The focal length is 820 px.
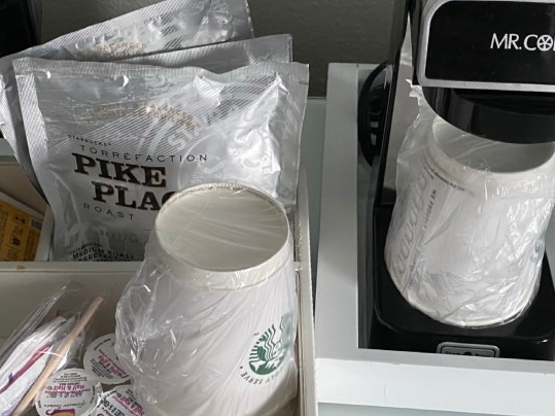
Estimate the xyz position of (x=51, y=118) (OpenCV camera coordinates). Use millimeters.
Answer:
(-166, -66, 605)

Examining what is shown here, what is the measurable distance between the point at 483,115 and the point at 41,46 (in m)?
0.32

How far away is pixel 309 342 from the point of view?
54cm

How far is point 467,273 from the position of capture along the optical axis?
555 millimetres

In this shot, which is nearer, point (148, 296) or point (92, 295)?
point (148, 296)

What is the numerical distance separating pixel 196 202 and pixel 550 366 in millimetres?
269

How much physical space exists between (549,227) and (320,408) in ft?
0.95

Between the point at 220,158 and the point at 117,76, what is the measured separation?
9cm

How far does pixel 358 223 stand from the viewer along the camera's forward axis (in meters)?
0.72

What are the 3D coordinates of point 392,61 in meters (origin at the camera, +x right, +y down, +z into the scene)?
(0.09, -0.12, 0.66)

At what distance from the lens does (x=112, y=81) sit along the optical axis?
58 cm

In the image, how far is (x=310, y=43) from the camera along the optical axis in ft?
2.95

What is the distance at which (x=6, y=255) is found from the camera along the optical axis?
648mm

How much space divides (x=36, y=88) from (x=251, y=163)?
0.54 feet

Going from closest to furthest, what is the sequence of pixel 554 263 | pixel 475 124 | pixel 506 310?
pixel 475 124
pixel 506 310
pixel 554 263

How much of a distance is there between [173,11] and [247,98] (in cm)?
10

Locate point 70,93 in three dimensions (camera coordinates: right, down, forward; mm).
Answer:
(-149, -83, 592)

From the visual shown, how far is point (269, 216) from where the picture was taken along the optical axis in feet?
1.60

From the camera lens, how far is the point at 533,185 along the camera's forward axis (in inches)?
20.3

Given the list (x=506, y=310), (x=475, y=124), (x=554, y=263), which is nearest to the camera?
(x=475, y=124)

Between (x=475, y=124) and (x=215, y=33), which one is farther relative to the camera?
(x=215, y=33)

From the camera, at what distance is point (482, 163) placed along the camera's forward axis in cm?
54
